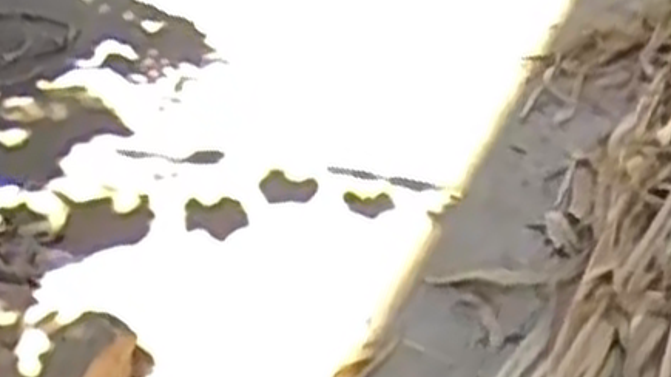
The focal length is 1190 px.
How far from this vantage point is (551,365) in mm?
1253

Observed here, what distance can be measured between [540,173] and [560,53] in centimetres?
53.6

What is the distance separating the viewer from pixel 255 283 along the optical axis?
5.376 feet

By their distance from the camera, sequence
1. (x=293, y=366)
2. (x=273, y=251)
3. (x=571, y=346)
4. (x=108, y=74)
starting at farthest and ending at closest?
(x=108, y=74)
(x=273, y=251)
(x=293, y=366)
(x=571, y=346)

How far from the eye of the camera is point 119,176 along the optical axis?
184.8 centimetres

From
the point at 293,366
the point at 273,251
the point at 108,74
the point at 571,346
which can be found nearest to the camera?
the point at 571,346

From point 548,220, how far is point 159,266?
0.583 metres

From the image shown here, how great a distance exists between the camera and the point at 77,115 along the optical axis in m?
2.062

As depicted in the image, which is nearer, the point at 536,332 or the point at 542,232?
the point at 536,332

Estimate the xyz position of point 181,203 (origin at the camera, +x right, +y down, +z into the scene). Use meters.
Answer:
(-0.233, 0.022, 1.793)

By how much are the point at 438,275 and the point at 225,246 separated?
310 millimetres

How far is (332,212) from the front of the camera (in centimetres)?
185.3

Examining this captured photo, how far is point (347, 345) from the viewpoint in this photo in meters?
1.490

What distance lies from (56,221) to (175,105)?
0.454 m

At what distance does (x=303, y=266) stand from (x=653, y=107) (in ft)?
1.965

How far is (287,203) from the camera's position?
6.061ft

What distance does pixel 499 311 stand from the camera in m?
1.561

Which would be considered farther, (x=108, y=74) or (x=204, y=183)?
(x=108, y=74)

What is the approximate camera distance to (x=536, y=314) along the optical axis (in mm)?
1531

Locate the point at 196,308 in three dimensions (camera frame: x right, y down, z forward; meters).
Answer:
(-0.182, 0.157, 1.556)

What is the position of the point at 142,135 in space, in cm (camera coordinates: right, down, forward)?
(-33.1, -9.2, 203.2)

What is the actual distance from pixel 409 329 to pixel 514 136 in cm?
69.1

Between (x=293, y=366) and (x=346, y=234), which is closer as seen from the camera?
(x=293, y=366)
